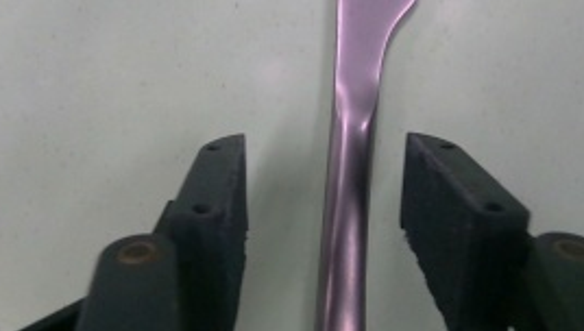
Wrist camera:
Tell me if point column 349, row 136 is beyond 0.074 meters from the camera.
yes

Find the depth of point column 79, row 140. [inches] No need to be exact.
About 5 inches.

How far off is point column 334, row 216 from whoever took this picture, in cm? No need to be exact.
Maybe 13 centimeters.

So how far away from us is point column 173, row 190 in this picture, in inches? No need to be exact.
Approximately 5 inches.

